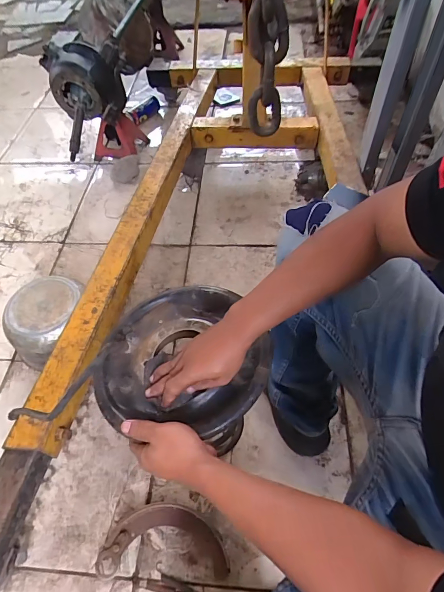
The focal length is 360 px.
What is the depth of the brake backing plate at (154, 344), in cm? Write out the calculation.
Opposite edges: (93, 374), (268, 374)
True span parallel to the image plane ≈ 26.7 cm
Span in the image = 268 − 93 = 175 px
Depth = focal length × true span / span in the image = 360 × 26.7 / 175 = 54.9 cm
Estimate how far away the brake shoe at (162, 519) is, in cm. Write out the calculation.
Opposite edges: (95, 565), (229, 568)
True span parallel to the image plane ≈ 25.0 cm
Span in the image = √((229 − 95)² + (568 − 565)²) = 134 px
Depth = focal length × true span / span in the image = 360 × 25.0 / 134 = 67.2 cm
